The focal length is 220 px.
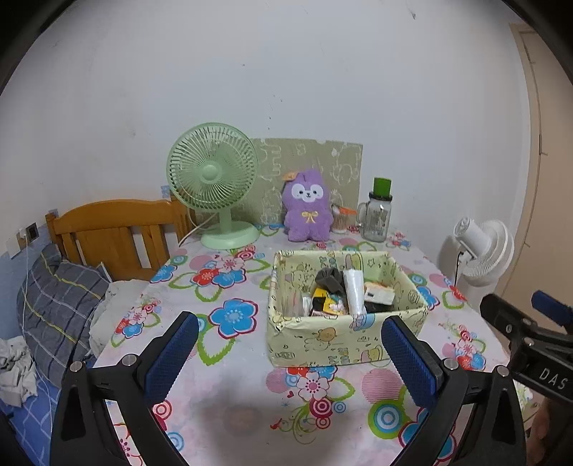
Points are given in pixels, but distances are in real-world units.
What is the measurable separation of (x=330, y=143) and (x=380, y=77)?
12.41 inches

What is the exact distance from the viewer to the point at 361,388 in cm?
23.1

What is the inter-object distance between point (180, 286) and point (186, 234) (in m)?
0.34

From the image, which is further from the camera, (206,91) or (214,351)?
(206,91)

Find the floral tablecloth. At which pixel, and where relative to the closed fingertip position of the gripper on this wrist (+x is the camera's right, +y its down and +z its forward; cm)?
(229, 380), offset (-7.6, 13.3, 11.2)

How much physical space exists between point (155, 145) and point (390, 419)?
89.9 cm

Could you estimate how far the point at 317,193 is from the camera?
2.008 feet

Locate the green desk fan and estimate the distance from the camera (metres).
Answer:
(213, 179), 0.445 metres

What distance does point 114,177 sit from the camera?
24.22 inches

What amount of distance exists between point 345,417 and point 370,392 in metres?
0.05

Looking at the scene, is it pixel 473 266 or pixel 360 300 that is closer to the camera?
pixel 360 300

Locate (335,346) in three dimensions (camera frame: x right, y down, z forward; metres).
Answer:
(0.055, 0.111, 0.235)

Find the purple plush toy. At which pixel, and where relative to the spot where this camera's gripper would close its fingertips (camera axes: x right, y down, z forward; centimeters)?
(308, 206), offset (5.5, -15.6, 46.6)

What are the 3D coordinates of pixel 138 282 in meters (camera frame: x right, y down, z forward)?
(-0.447, 0.094, 0.539)

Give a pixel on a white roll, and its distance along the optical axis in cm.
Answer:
[353, 290], 28.3 cm

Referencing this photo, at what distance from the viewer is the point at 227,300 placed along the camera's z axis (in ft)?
1.27

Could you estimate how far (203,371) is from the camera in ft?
0.82

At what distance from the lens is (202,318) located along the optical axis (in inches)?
13.51

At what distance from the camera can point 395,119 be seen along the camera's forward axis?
584 mm

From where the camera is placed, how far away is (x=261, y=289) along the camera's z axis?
1.382 feet

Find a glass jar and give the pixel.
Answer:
[378, 215]

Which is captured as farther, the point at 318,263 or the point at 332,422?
the point at 318,263

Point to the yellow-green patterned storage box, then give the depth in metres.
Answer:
[344, 341], 0.232 metres
